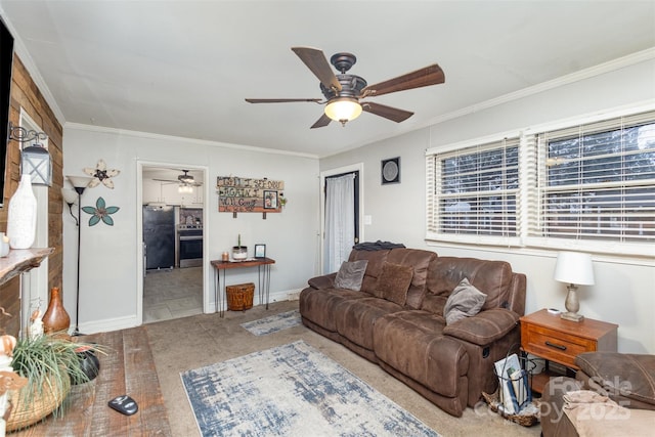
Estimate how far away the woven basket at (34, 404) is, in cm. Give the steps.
Opposite edges: (6, 421), (69, 378)
Physical size ≈ 24.7 cm
Apparent size = sqrt((69 - 6)^2 + (421 - 378)^2) = 76 px
Focal length ≈ 320 px
Distance from the camera = focal length * physical size / apparent size = 320 * 24.7 / 76 = 104.0 cm
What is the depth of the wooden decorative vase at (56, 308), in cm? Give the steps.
Opposite edges: (50, 289), (59, 332)
Physical size ≈ 20.8 cm
Apparent size = sqrt((59 - 50)^2 + (332 - 289)^2) = 44 px
Distance from the camera = focal length * physical size / apparent size = 320 * 20.8 / 44 = 151.3 cm
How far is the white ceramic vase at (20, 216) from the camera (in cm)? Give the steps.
Opposite edges: (25, 173), (20, 249)
Physical size ≈ 33.9 cm
Apparent size = sqrt((25 - 20)^2 + (249 - 173)^2) = 76 px
Distance from the camera = focal length * physical size / apparent size = 320 * 33.9 / 76 = 142.7 cm
